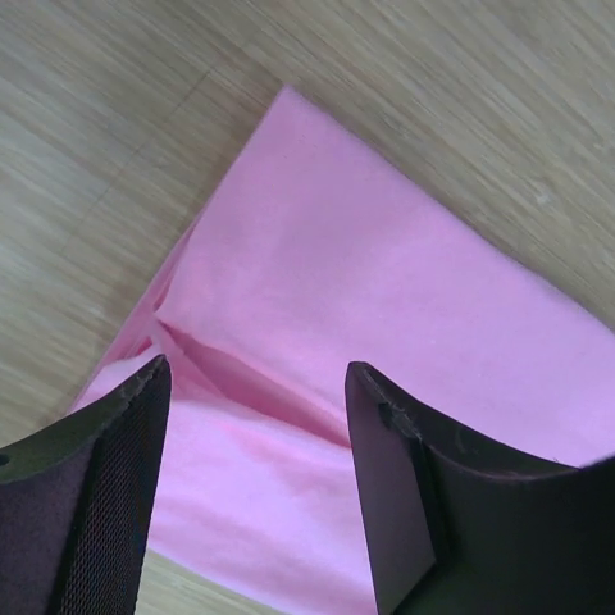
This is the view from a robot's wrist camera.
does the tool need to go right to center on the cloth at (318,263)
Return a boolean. True
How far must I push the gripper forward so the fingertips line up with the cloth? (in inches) About 3.3in
